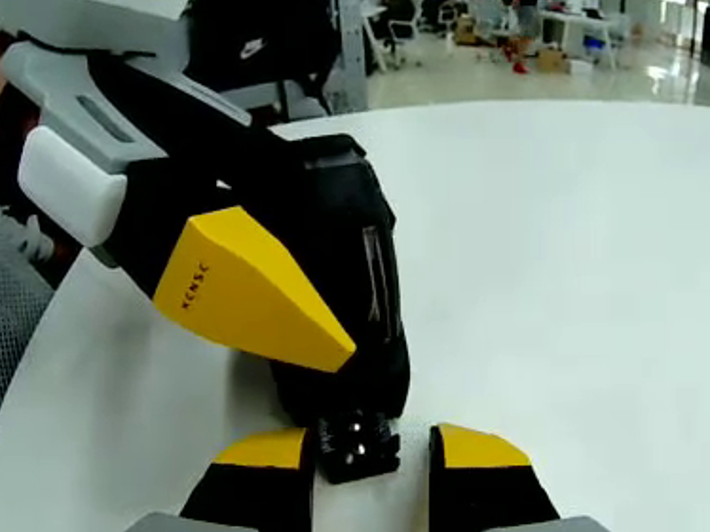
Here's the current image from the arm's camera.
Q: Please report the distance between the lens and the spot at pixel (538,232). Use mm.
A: 238 millimeters.
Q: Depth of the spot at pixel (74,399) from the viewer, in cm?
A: 16 centimeters.
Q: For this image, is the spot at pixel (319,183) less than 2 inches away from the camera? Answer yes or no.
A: No.
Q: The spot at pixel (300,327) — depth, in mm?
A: 93 millimeters.
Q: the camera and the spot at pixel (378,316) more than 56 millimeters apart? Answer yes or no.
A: Yes.
